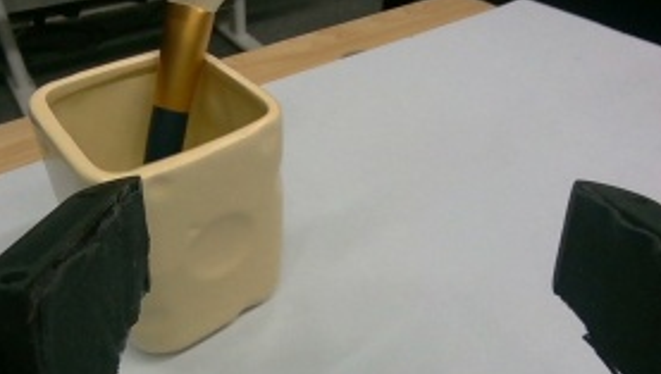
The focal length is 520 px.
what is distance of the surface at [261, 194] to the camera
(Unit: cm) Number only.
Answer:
21.1
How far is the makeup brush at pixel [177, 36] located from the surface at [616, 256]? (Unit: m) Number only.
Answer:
0.192
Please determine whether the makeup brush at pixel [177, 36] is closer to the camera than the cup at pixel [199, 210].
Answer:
No.
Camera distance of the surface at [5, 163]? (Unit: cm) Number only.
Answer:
36.9
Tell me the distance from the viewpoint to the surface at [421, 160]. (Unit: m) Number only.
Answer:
0.374
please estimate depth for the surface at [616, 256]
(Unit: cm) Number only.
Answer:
8.4
